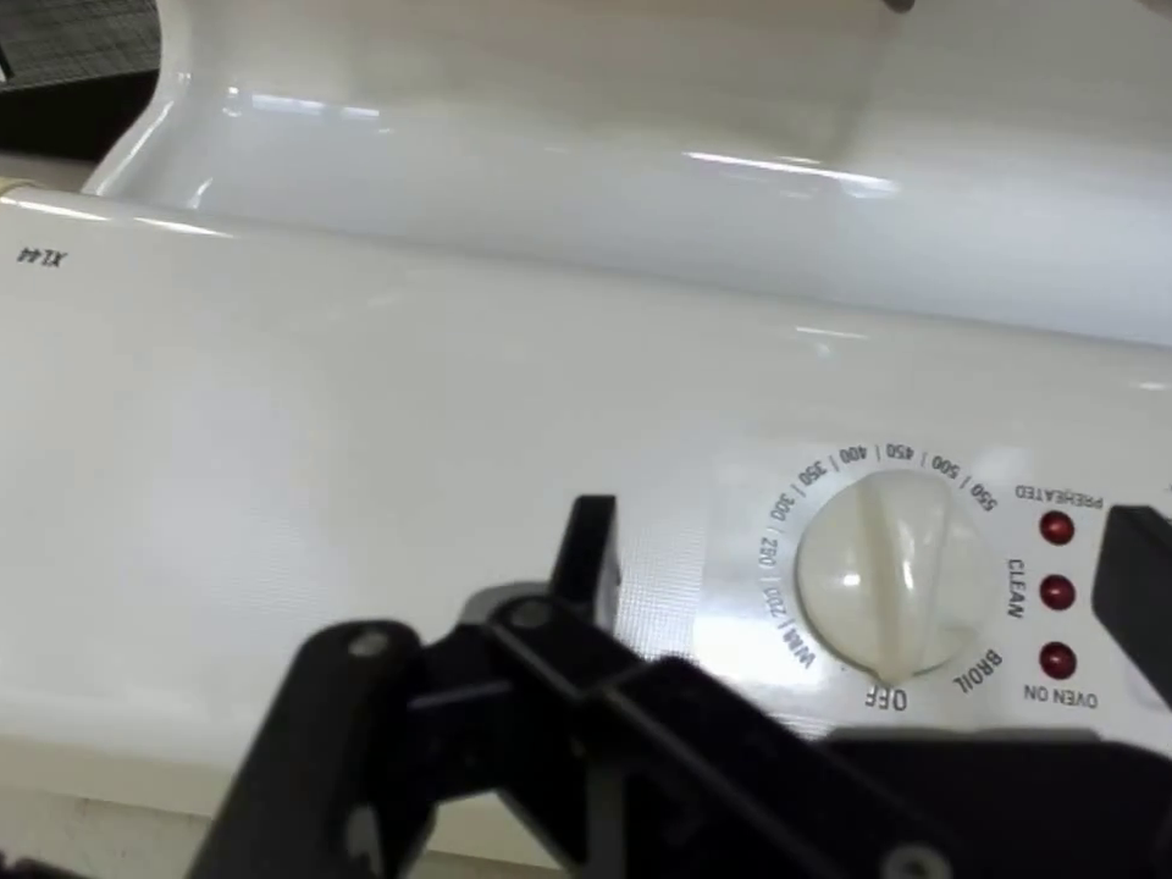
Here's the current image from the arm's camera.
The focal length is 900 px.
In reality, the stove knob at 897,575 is two inches wide.
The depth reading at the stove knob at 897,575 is nine inches.
